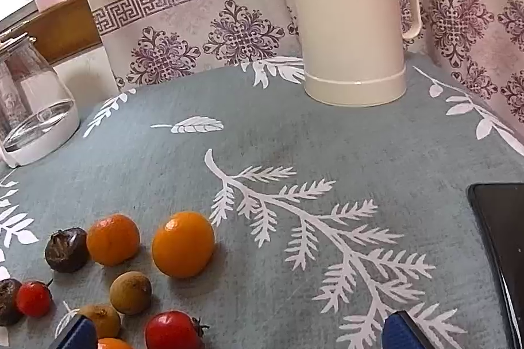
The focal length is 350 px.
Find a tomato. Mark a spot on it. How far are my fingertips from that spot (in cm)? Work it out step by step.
Where the fingertips would meet: at (241, 312), depth ≈ 12.9 cm
Tomato: at (172, 337), depth ≈ 17.0 cm
Forward = object depth − fingertip depth = 17.0 − 12.9 = 4.1 cm
Right of the fingertips ≈ -3.5 cm
Down from the fingertips ≈ 2.5 cm
Straight-line distance = √(forward² + right² + down²) = √(4.1² + (-3.5)² + 2.5²) = 5.9 cm
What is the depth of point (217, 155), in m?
0.332
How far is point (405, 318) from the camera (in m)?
0.099
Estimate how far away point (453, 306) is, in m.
0.161
